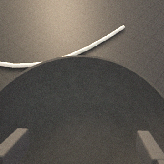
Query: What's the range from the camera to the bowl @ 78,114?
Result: 179mm.
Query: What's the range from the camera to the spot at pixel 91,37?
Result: 268mm.
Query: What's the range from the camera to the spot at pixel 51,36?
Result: 269mm.
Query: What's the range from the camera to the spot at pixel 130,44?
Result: 258mm.
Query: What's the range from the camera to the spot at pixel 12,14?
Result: 307mm.
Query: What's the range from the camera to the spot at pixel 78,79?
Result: 185mm.
